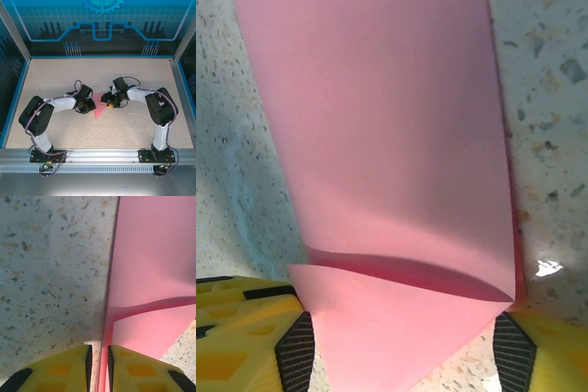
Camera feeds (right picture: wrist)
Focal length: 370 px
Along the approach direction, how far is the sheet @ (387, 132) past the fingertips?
About 1.2 inches, forward only.

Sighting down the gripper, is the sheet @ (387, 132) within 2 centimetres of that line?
No

